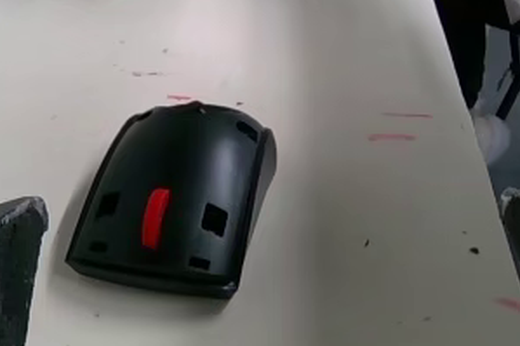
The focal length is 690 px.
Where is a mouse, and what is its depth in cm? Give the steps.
Pixel: (181, 183)
Edge pixels: (98, 173), (254, 222)
Size in the image = sqrt((254 - 98)^2 + (222 - 173)^2) = 164 px
Physical size ≈ 5.8 cm
Distance = focal length * physical size / size in the image = 690 * 5.8 / 164 = 24.4 cm
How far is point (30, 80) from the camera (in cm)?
34.3
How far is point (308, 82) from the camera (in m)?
0.338
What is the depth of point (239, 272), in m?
0.217
